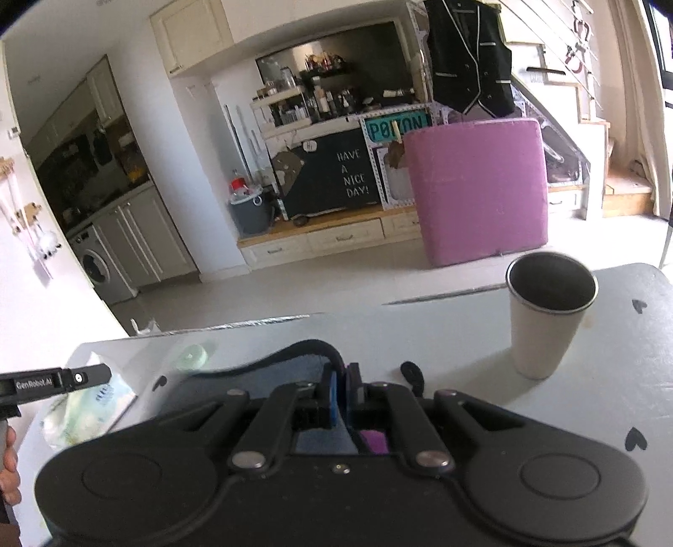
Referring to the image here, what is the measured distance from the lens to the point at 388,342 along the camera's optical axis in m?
0.362

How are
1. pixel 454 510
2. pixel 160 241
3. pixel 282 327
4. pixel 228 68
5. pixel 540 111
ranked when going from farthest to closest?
pixel 160 241 > pixel 228 68 > pixel 540 111 > pixel 282 327 > pixel 454 510

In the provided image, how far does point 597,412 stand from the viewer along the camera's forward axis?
0.206 m

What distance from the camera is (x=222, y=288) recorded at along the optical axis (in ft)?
7.093

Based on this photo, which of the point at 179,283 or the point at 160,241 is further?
the point at 179,283

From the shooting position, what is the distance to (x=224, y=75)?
177.1 centimetres

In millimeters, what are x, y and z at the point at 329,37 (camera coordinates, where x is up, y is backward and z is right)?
(1689, -1566, -87)

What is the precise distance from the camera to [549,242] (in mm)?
1586

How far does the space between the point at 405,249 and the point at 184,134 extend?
62.94 inches

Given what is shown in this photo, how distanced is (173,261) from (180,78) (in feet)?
4.624

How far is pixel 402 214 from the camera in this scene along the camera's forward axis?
1.850m

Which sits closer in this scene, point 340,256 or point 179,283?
point 340,256

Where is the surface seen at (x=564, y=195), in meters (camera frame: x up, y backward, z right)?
(0.649, -1.641, 1.488)

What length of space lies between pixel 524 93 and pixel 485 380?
177.2 cm

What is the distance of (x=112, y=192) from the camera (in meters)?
2.230

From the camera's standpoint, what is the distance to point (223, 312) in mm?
1908

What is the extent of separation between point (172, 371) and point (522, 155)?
1.709 meters

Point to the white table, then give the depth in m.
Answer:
[463, 337], 0.336 m

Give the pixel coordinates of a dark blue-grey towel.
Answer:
(278, 373)
